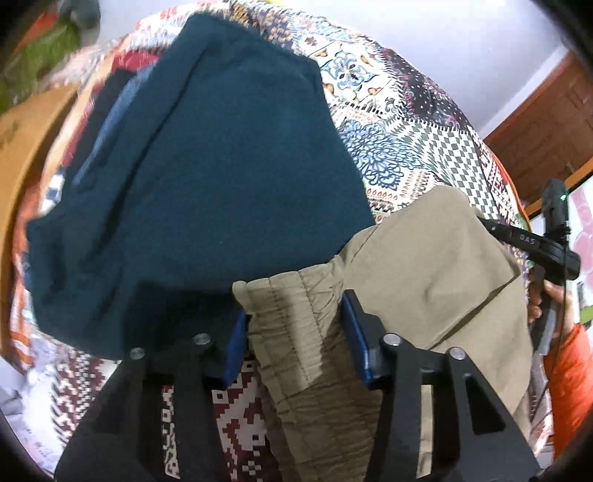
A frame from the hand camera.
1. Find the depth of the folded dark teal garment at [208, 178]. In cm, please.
Roughly 13.1 cm.
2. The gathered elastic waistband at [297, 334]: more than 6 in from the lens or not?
No.
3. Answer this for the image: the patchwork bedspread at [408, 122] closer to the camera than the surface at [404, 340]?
No.
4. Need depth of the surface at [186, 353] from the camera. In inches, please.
The depth is 2.5 in.
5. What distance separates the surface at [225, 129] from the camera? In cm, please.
The surface at [225, 129] sits about 14.5 cm away.
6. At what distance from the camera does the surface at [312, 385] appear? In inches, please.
3.7 in.
